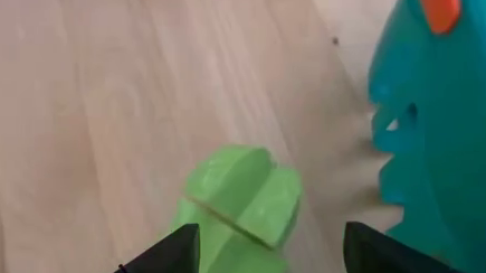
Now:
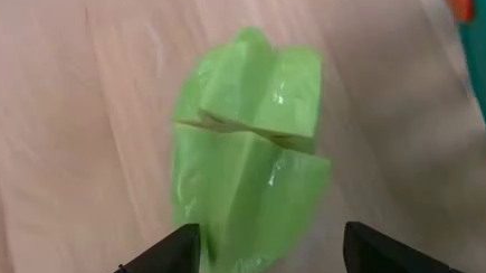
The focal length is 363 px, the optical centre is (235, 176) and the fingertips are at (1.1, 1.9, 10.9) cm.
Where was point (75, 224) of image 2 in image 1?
[62, 246]
